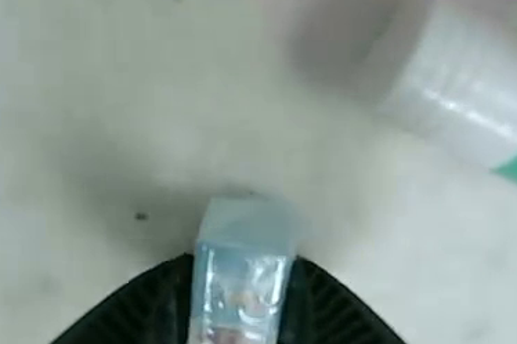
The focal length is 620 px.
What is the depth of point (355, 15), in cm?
10.3
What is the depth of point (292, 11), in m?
0.103
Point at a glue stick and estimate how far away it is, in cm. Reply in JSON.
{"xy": [465, 83], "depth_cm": 8.9}
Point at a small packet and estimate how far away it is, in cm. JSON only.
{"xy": [246, 243], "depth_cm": 10.7}
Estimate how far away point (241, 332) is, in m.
0.111
